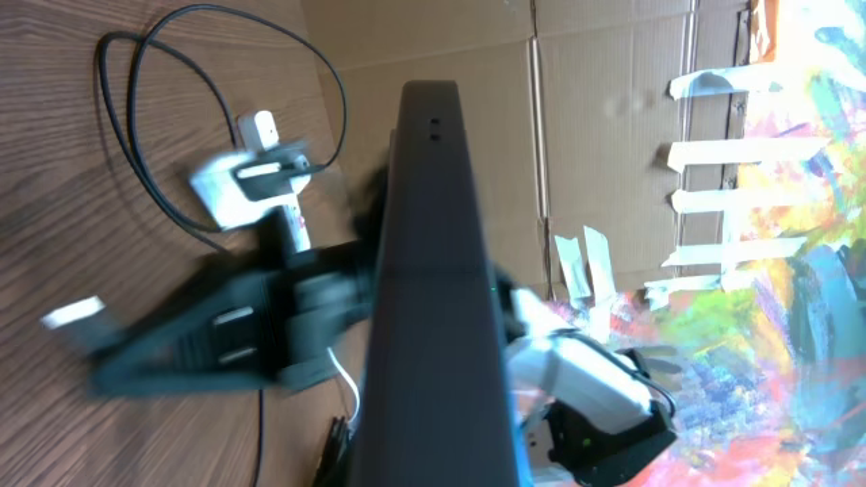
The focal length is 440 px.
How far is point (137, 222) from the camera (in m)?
0.355
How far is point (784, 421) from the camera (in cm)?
124.0
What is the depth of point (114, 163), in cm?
34.0
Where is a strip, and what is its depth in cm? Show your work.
Location: (732, 150)
Endpoints: (667, 158), (823, 146)
Size in pixels = √((823 − 667)² + (158 − 146)²) = 156 px
Physical size ≈ 33.6 cm
Depth = focal length × physical size ÷ size in pixels = 440 × 33.6 ÷ 156 = 94.8 cm
